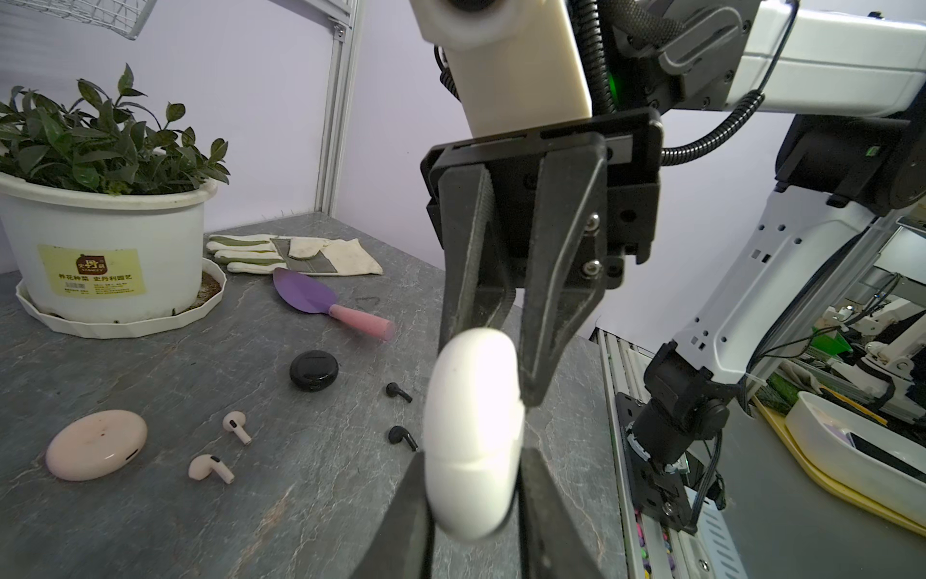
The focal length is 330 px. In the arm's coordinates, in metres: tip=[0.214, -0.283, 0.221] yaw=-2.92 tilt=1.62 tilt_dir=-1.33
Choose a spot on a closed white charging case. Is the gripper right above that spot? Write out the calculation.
Closed white charging case: at (470, 426)
Spot straight below the gripper: (466, 473)
Error right in the picture ≈ -0.007 m
Error up in the picture ≈ -0.014 m (measured in the arm's xy plane; from this camera angle, the point appears above the landing spot)
Picture right, in the arm's axes = (cos(yaw), sin(yaw)) = (cos(-2.92), sin(-2.92)) = (-0.976, -0.220)
Picture up, in the arm's axes = (-sin(yaw), cos(yaw)) = (0.220, -0.976)
Move = error right × picture right + error up × picture up = -0.007 × (-0.976, -0.220) + (-0.014) × (0.220, -0.976) = (0.004, 0.015) m
New position = tip + move = (0.214, -0.283) + (0.004, 0.015) = (0.218, -0.268) m
Length of the move = √(0.004² + 0.015²) = 0.016 m
Lined up (within 0.02 m)? 0.016 < 0.02, so yes
